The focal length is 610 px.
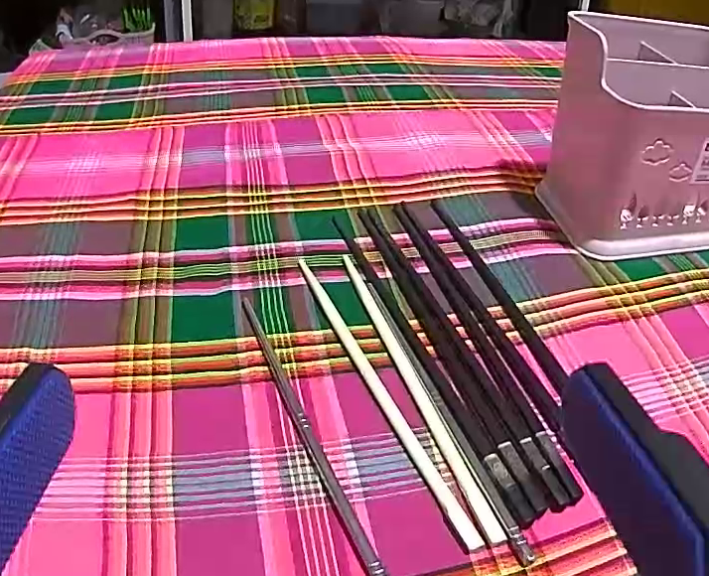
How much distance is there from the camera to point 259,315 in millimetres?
332

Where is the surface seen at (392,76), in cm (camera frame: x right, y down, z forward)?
(4.1, -21.6, 60.1)

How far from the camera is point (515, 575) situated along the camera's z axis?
226 mm

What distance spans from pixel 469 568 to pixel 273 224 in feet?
0.820

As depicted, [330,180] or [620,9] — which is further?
[620,9]

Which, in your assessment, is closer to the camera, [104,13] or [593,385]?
[593,385]

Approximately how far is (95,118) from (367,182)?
10.16 inches

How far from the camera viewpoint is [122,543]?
22.4cm

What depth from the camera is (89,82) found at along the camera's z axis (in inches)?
22.13

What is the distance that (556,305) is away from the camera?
35.1cm

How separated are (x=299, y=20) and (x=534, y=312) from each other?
1.476 meters

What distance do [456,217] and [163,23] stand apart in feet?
3.620

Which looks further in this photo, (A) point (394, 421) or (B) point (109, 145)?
(B) point (109, 145)

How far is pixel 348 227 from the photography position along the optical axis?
0.398m

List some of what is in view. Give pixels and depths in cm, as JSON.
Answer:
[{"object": "desk", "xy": [150, 216], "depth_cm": 39.1}]

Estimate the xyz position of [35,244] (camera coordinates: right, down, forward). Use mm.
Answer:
(-205, -22, 355)

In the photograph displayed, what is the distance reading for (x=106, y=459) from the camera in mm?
253

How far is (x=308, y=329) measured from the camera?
1.075 feet
